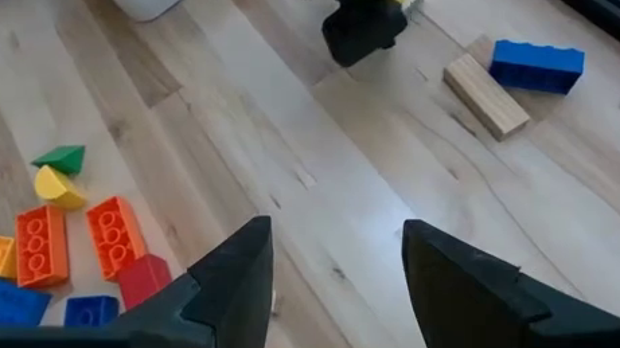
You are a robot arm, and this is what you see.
gripper to the blue brick at column 6, row 305: go left or go right?
=> Left
What two moves in the plane normal to the approach direction would put the TCP in line with the red block at column 144, row 277?
=> 12.5 cm left and 14.0 cm down
how far ahead of the gripper tips is the blue brick at column 6, row 305 along its axis
=> Around 18.7 cm
Compute the distance along the gripper's forward axis from the finger tips to the red block at column 144, row 277.
=> Around 17.9 cm
